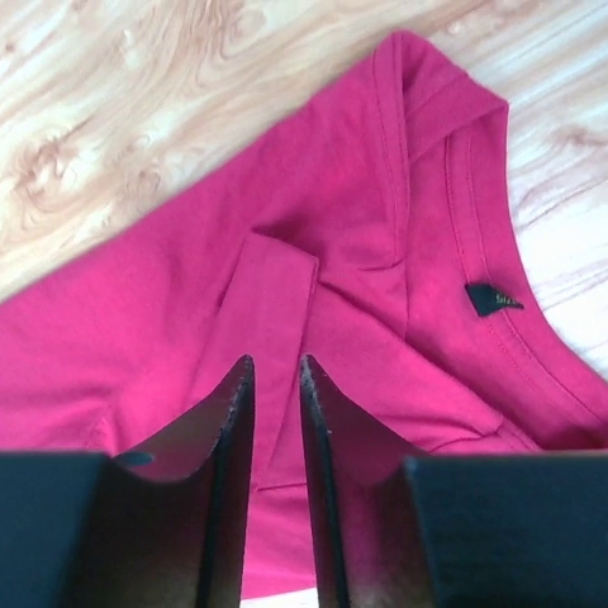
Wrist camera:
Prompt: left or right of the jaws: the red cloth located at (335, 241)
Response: right

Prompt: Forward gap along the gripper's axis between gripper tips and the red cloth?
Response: roughly 3.2 inches

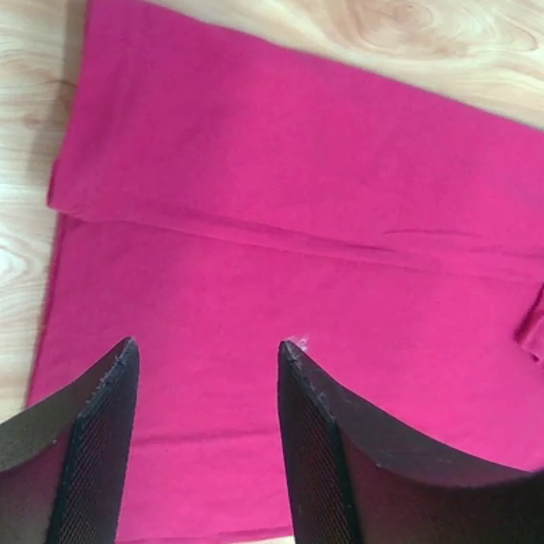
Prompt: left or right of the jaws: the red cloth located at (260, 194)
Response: right

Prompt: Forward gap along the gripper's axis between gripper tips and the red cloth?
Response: roughly 5.9 inches

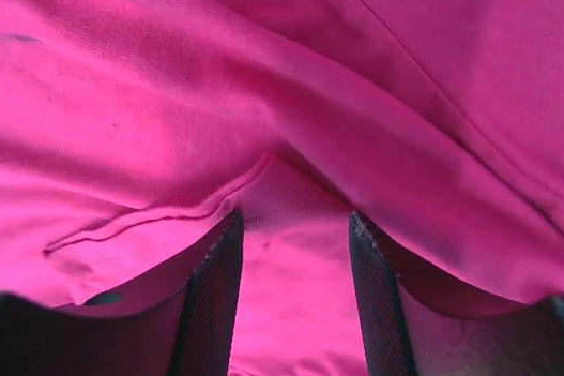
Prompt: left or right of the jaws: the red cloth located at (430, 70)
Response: right

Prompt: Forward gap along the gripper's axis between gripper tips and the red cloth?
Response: roughly 0.5 inches

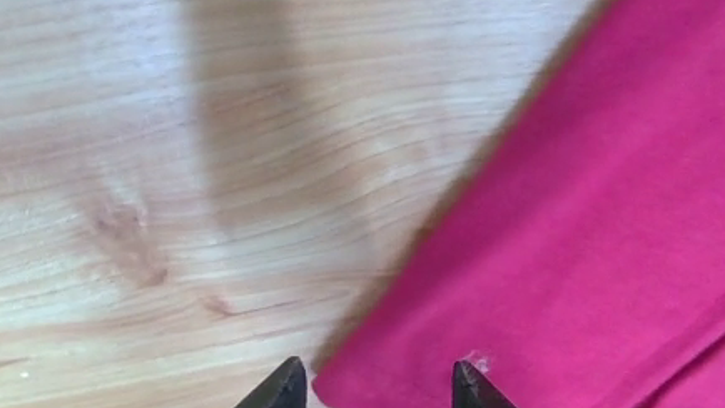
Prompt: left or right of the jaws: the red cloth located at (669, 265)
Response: right

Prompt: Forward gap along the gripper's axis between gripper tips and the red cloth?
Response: roughly 2.0 inches

